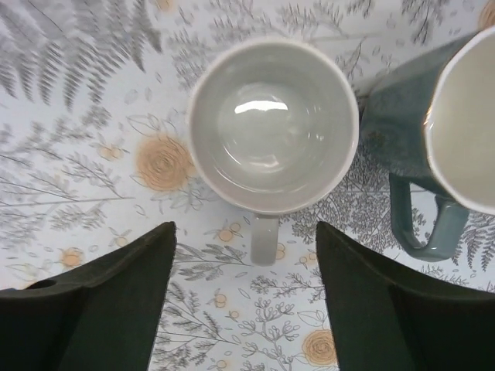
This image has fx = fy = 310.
Query: Toward which side of the frame must the teal mug located at (464, 116) be moved to get to the pale mug located at (272, 124)? Say left or right.
Result: Left
Query: From what you can see, is the pale mug located at (272, 124) too wide to fit between fingers opened to 20 centimetres?
Result: No
